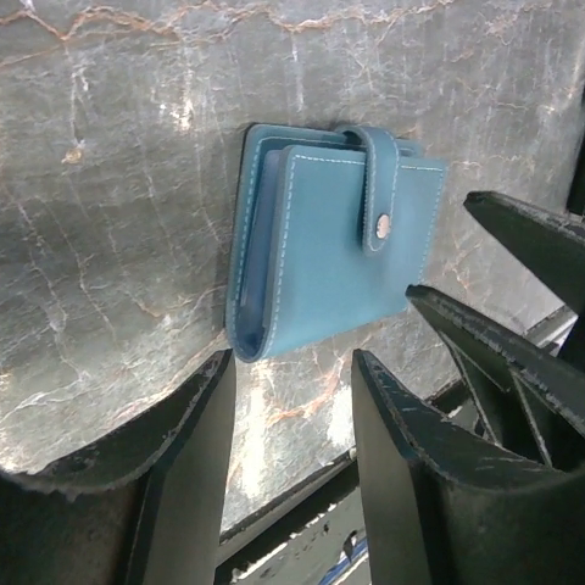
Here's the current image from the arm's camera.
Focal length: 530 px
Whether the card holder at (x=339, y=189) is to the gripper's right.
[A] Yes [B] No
A
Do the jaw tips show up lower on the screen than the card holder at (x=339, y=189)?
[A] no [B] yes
B
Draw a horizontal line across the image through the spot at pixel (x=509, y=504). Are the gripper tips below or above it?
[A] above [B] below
A
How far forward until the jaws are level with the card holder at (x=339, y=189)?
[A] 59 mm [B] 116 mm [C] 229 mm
A
